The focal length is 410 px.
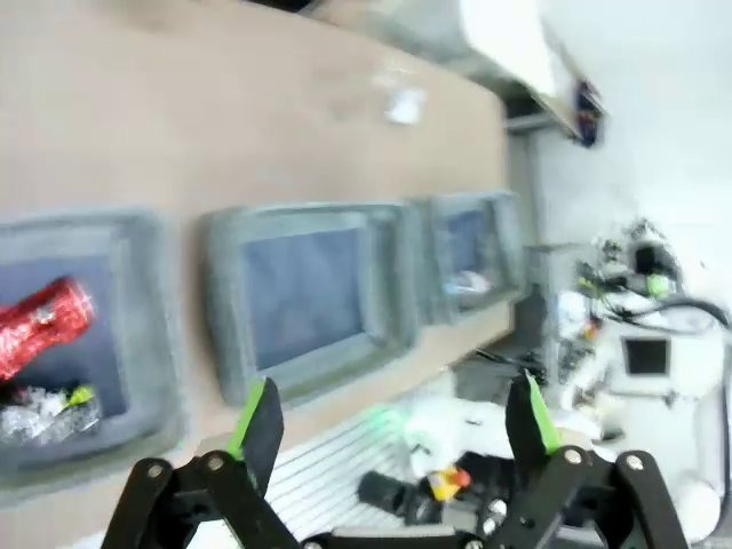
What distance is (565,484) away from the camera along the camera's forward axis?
0.085m

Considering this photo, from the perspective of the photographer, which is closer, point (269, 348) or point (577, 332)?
point (269, 348)

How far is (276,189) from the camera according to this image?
502 millimetres

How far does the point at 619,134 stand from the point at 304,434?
3379 millimetres

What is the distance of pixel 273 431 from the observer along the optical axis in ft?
0.429

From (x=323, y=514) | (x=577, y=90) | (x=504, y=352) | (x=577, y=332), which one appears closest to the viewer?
(x=323, y=514)

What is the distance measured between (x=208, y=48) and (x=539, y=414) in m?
0.502

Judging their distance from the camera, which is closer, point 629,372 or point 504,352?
point 504,352

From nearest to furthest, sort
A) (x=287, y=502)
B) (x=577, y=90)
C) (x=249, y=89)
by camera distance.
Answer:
(x=249, y=89), (x=287, y=502), (x=577, y=90)

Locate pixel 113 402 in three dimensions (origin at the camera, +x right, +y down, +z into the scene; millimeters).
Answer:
(-258, 122, 349)

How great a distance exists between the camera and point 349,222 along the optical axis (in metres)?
0.582

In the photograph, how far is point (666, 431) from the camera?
8.880 ft

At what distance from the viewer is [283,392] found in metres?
0.492

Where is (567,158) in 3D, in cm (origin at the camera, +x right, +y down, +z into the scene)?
(166.8, -103.2, 314.8)

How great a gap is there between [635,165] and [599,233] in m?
0.648

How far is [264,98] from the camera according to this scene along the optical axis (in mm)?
481

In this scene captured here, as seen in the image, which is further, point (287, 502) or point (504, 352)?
point (504, 352)

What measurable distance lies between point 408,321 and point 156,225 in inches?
15.12

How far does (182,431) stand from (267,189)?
0.983ft

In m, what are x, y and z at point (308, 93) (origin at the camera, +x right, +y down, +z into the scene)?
(-0.087, -0.258, 0.530)

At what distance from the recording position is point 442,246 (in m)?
0.646

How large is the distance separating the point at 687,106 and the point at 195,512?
363.2 centimetres

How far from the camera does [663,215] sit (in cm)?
264.2
